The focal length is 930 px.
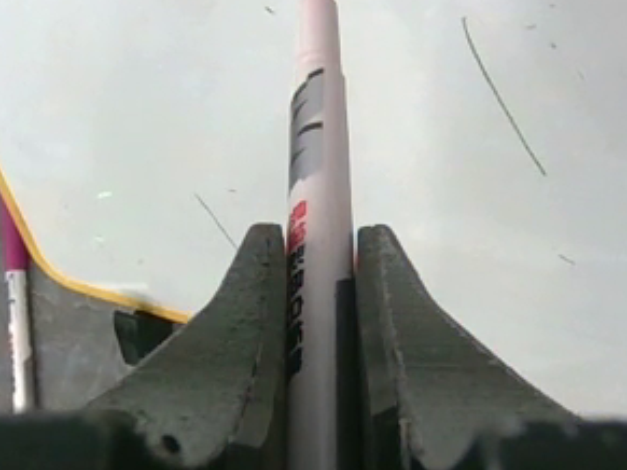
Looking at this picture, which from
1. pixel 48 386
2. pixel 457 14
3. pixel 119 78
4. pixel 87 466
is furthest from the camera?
pixel 48 386

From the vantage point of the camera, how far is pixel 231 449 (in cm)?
6.8

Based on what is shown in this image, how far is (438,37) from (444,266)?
94 millimetres

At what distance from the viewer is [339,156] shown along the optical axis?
0.152 m

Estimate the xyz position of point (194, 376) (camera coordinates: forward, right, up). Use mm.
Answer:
(88, -11, -13)

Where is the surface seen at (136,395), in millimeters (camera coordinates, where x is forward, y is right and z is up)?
(83, -15, -14)

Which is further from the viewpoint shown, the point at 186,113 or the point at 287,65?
the point at 186,113

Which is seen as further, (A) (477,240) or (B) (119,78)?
(B) (119,78)

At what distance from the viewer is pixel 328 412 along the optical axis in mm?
103

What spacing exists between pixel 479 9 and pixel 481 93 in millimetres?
28

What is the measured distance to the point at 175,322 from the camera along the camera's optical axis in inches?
17.35

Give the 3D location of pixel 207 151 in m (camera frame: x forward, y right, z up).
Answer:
(0.335, -0.038, 0.030)

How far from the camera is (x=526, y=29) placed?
0.241m

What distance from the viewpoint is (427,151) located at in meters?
0.289

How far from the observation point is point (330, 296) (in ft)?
0.396

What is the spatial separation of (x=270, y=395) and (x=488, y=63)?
7.36 inches

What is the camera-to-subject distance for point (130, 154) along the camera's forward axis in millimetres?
354

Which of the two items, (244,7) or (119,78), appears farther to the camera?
(119,78)

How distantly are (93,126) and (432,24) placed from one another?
0.154 meters

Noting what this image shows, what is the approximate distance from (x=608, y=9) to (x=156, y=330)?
0.270 metres

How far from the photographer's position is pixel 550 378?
0.339 metres

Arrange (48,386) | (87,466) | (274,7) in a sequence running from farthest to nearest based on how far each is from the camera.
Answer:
(48,386) > (274,7) > (87,466)

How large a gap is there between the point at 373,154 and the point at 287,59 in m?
0.042
